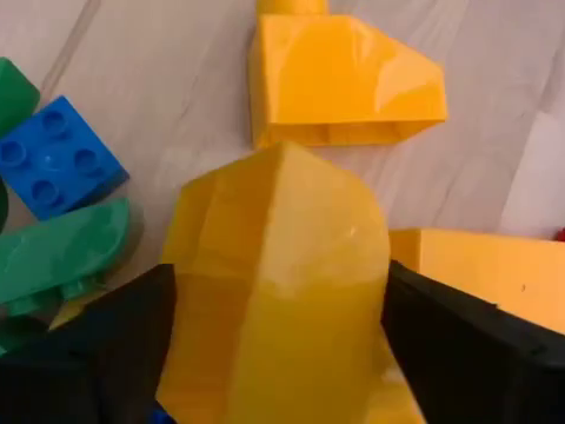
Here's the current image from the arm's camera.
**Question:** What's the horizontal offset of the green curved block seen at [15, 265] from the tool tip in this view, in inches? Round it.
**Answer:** 3 inches to the left

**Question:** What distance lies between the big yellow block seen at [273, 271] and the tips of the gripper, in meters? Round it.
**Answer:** roughly 0.03 meters

